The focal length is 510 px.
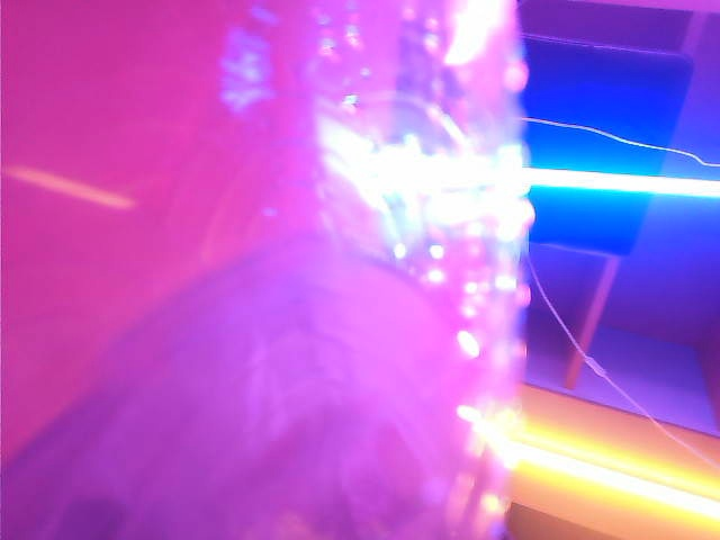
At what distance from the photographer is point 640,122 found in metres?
1.194

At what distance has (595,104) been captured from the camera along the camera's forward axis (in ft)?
4.032

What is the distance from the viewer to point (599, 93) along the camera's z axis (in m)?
1.224

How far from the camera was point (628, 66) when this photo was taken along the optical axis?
1.195 m

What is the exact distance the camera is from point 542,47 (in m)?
1.272

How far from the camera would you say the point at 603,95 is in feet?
4.005

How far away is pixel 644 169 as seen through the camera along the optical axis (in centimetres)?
121.1

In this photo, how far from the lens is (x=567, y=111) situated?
49.34 inches

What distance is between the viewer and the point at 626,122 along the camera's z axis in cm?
120.6
